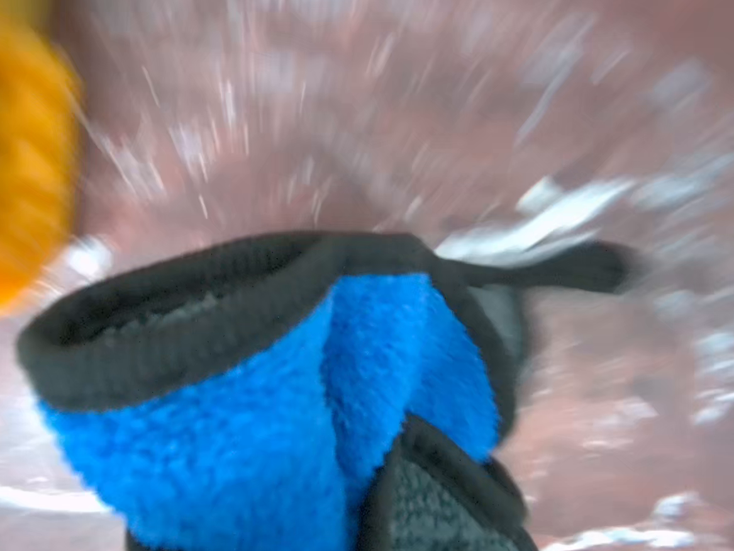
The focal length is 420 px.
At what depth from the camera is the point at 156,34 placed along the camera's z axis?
123 mm

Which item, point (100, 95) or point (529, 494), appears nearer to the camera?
point (100, 95)

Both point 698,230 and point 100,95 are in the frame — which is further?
point 698,230

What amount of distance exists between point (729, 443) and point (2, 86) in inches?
10.14

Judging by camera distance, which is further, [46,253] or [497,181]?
[497,181]

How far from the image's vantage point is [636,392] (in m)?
0.171

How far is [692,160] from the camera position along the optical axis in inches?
6.40

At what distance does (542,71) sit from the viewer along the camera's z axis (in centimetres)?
14.9

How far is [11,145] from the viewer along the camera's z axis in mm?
94

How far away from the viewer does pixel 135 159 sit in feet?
0.415

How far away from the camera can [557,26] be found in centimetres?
14.8

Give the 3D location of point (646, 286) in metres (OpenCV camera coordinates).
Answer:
(0.096, 0.003, 0.166)

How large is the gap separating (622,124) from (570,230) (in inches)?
1.44

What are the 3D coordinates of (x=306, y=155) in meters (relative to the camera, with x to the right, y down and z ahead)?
(-0.021, -0.037, 0.137)

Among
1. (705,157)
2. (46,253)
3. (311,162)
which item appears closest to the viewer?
(46,253)

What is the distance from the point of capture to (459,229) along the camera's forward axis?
0.150 m

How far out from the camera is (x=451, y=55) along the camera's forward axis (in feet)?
0.466

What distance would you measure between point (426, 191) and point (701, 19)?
104 mm

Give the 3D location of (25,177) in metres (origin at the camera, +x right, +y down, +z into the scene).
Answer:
(-0.090, -0.024, 0.098)

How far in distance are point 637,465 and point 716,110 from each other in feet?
0.389

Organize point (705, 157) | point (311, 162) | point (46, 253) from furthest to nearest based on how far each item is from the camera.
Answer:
point (705, 157) > point (311, 162) > point (46, 253)

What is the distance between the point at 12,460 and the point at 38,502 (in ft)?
0.054

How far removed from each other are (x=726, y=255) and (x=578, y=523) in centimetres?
10.4
